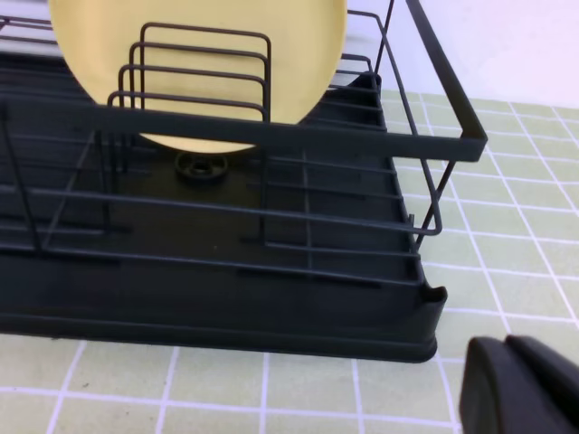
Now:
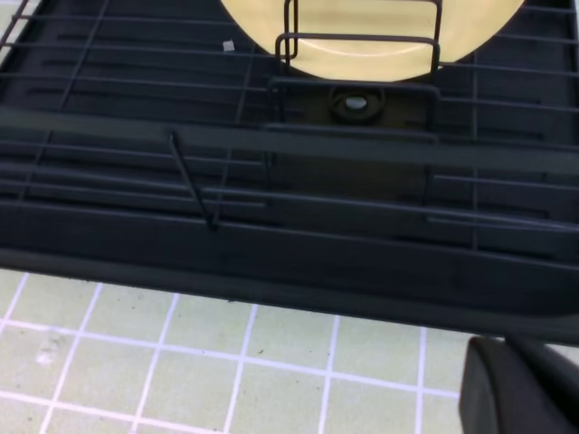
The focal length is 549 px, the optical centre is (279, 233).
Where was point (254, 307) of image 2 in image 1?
[82, 344]
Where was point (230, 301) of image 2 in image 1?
[54, 339]
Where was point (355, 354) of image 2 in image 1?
[194, 382]
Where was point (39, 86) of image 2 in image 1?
out of view
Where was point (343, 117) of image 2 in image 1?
[189, 177]
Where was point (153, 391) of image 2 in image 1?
out of view
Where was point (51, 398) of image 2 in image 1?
out of view
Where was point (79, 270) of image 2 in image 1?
out of view
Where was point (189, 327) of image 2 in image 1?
[1, 365]
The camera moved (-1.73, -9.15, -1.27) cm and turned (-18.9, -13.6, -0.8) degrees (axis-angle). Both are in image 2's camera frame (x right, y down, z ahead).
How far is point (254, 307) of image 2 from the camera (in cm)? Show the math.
Same point in image 1: (82, 344)
Lens distortion: small
Without the rotation = (82, 344) rotated by (18.9, 13.6, 0.8) degrees = (222, 157)
Shift in y = 157 - 307 = -150 px
Pixels from centre = 157 - 233 = -76 px
Depth = (focal length * move down - pixels from centre * move ahead) / shift = (549 * (-9.15) - (-76) * (-1.27)) / (-150) = (-5023.35 - 96.52) / (-150) = -5119.87 / (-150) = 34.1 cm
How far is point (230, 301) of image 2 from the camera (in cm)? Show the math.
Same point in image 1: (54, 339)
Lens distortion: small
Without the rotation = (54, 339) rotated by (18.9, 13.6, 0.8) degrees = (197, 152)
Shift in y = 152 - 301 = -149 px
Pixels from centre = 152 - 233 = -81 px
Depth = (focal length * move down - pixels from centre * move ahead) / shift = (549 * (-9.15) - (-81) * (-1.27)) / (-149) = (-5023.35 - 102.87) / (-149) = -5126.22 / (-149) = 34.4 cm
